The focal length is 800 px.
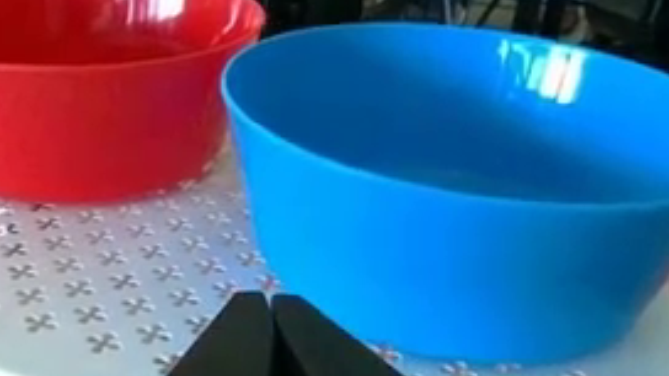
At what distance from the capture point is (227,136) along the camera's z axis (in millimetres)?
285

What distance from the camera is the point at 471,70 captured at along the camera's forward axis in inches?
10.03

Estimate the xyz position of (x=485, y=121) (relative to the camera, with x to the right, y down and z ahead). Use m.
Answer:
(0.045, -0.020, 0.256)

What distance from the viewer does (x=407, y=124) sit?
0.854 feet

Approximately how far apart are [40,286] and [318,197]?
78 millimetres

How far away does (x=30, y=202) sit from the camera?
0.224 metres

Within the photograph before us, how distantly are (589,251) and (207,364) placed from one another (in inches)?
3.99

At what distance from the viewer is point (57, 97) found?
20.5 cm

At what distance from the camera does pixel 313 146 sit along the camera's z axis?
0.246 m

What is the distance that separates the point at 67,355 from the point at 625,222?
117mm

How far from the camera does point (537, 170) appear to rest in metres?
0.249

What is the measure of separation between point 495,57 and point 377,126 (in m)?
0.041

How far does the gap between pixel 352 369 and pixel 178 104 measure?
157mm

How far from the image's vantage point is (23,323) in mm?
175

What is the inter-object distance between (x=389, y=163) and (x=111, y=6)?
0.126 meters

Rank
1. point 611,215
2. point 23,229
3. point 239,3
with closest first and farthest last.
1. point 611,215
2. point 23,229
3. point 239,3

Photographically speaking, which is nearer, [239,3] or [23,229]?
[23,229]

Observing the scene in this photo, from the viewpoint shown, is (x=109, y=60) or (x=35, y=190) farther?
(x=109, y=60)

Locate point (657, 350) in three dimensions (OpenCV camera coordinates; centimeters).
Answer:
(7.4, 3.8, 19.9)

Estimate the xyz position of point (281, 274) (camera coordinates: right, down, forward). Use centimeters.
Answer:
(-1.3, 2.0, 18.8)

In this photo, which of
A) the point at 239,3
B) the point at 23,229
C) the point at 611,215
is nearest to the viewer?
the point at 611,215

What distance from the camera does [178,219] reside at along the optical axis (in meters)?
0.227

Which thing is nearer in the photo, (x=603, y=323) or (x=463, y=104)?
(x=603, y=323)
